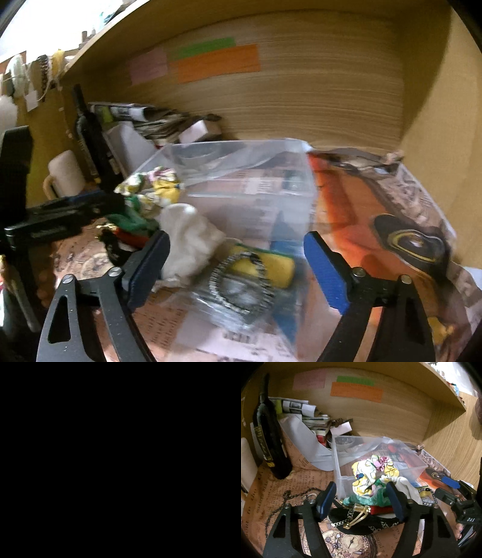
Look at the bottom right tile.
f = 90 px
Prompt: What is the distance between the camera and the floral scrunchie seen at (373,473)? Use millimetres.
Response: 133 mm.

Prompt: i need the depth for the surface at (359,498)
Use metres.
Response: 0.127 m.

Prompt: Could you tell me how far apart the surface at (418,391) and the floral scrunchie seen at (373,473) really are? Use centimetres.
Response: 46.5 cm.

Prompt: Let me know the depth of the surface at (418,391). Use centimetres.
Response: 29.2 cm.

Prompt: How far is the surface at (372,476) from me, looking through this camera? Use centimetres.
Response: 12.9 cm.

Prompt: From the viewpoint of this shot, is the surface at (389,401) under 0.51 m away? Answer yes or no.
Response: Yes.

